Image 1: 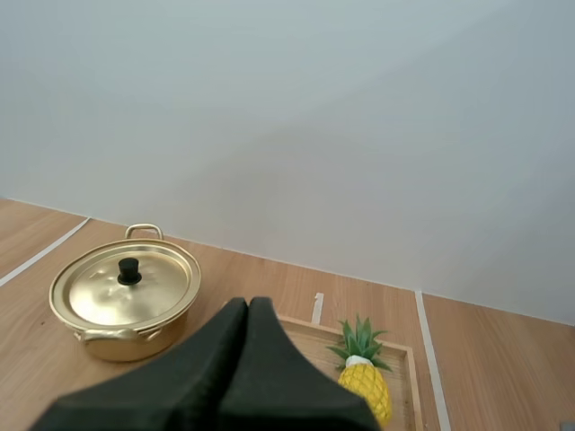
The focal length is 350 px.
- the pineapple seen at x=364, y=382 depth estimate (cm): 35
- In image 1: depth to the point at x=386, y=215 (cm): 54
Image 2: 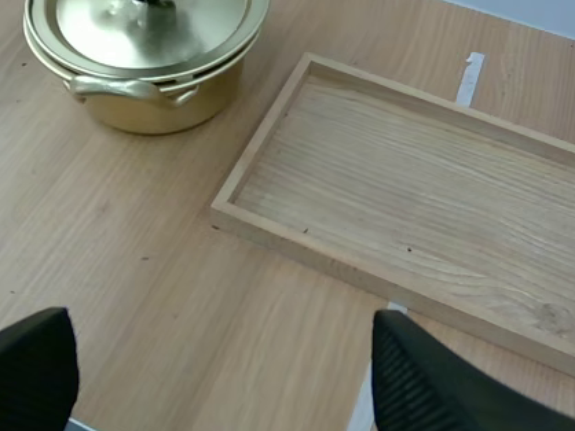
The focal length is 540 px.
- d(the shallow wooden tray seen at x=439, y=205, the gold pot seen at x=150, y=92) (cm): 20
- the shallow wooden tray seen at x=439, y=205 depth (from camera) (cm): 37
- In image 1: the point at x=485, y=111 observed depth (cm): 44
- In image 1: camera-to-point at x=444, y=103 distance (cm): 44
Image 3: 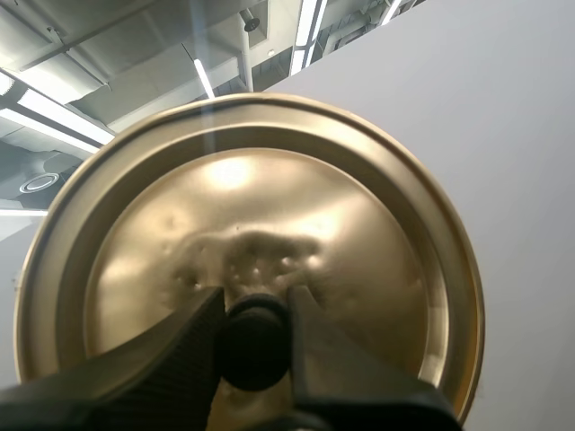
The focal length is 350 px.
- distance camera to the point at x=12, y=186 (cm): 246
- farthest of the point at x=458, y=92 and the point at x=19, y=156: point at x=19, y=156
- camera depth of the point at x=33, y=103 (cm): 115
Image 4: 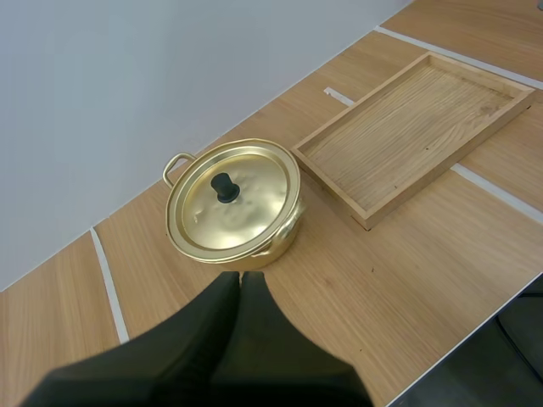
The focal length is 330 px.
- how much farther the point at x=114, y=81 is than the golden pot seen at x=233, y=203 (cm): 6
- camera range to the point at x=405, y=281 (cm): 34
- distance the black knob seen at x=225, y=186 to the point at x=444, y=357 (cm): 27
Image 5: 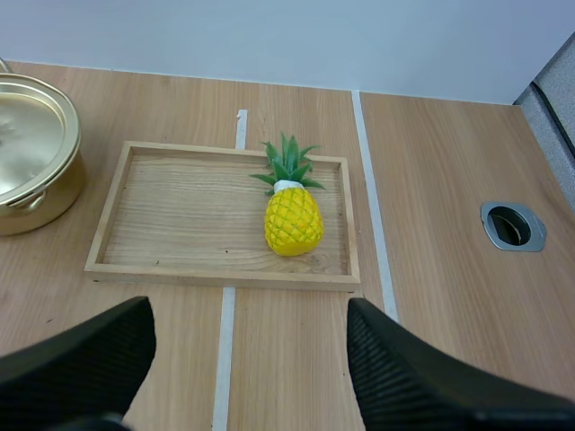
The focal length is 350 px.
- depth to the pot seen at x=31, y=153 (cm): 32
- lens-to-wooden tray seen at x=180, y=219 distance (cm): 37
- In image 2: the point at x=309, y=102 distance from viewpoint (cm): 41
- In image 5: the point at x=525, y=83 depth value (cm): 52
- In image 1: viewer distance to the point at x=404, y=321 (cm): 53
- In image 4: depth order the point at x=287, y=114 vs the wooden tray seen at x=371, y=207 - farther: point at x=287, y=114
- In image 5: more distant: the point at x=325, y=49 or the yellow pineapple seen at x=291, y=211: point at x=325, y=49
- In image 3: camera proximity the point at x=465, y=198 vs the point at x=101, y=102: point at x=465, y=198
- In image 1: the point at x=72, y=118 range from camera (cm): 56
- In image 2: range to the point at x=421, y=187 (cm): 37
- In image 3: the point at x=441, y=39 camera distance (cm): 44
